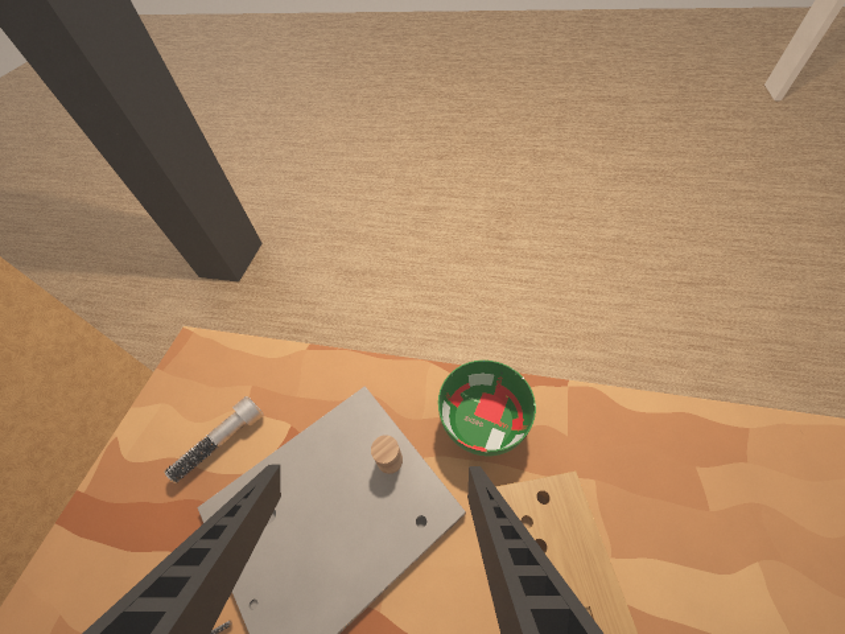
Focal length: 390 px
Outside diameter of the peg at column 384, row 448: 2.8 cm
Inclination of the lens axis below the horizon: 54 degrees
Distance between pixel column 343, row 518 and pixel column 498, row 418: 19.3 cm
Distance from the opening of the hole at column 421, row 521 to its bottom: 1.2 cm
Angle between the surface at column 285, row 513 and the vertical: 90 degrees
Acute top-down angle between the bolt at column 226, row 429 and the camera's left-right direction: 47 degrees
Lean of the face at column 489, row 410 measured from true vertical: 90 degrees
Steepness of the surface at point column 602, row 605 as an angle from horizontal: 0 degrees
